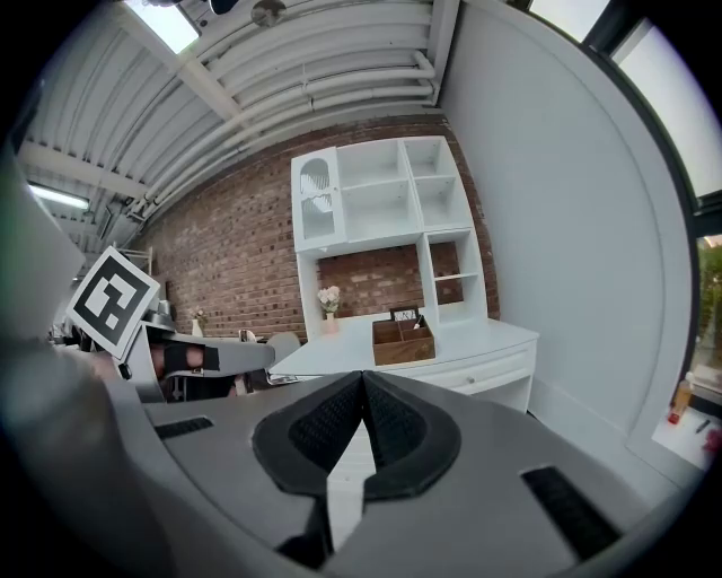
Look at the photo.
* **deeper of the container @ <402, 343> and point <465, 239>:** Point <465, 239>.
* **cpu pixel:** Not in frame.
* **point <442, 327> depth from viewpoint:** 31.6 inches.
